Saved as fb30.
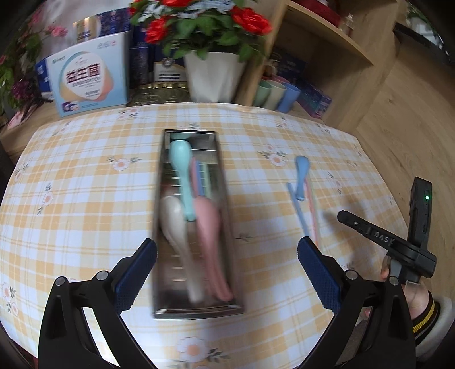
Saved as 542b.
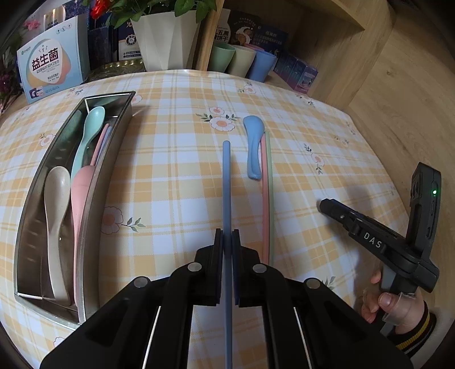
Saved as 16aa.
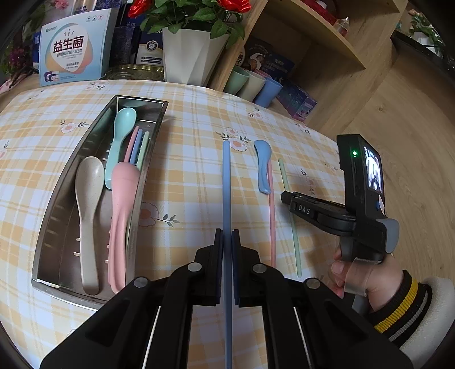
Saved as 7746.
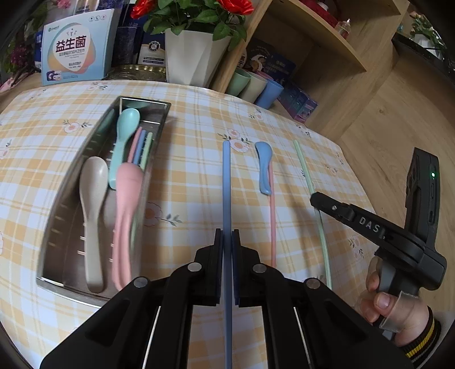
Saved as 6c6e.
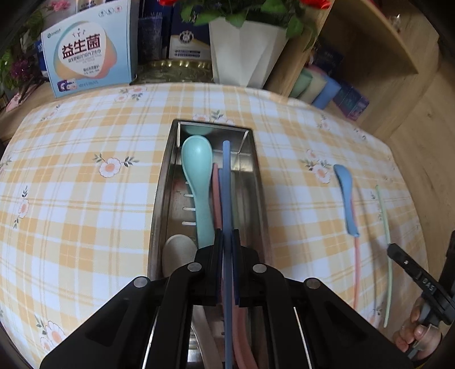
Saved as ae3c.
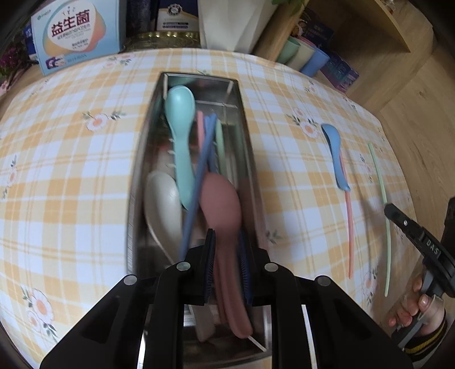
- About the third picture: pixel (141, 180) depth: 15.3 centimetres
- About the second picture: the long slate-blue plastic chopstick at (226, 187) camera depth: 15.6 centimetres
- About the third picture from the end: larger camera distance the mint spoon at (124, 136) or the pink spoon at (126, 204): the mint spoon
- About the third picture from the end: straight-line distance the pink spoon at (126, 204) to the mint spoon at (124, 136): 11.4 centimetres
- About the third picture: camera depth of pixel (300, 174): 34.4 centimetres
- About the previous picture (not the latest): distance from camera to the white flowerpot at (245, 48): 24.4 centimetres
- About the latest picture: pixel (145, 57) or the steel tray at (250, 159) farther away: pixel (145, 57)
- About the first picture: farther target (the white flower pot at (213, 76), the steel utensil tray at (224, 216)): the white flower pot
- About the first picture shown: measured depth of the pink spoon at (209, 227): 21.9 centimetres
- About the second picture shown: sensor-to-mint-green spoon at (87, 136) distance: 17.3 centimetres
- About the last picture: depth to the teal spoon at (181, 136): 16.7 centimetres
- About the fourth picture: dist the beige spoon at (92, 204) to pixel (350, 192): 59.1 centimetres
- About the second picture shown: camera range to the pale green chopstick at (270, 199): 20.5 centimetres
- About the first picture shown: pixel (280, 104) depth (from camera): 56.0 centimetres
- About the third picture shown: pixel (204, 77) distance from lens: 39.7 centimetres
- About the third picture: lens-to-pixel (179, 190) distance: 21.1 centimetres
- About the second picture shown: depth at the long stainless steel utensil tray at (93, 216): 11.8 centimetres
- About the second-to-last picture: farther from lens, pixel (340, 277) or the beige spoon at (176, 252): pixel (340, 277)
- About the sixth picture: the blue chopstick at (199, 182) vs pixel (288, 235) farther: pixel (288, 235)
